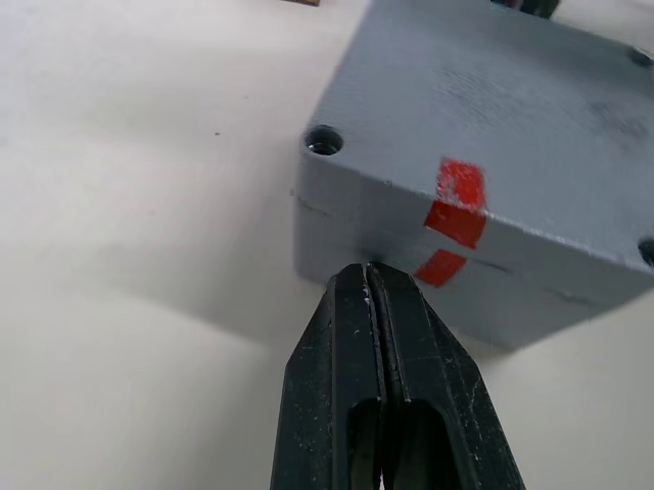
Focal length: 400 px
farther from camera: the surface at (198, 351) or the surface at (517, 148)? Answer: The surface at (198, 351)
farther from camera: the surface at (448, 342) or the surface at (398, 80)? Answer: The surface at (398, 80)
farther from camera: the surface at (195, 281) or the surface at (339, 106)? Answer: The surface at (195, 281)
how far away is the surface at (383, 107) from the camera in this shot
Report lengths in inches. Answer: 3.3 inches
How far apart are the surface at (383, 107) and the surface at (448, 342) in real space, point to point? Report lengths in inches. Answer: 1.9 inches
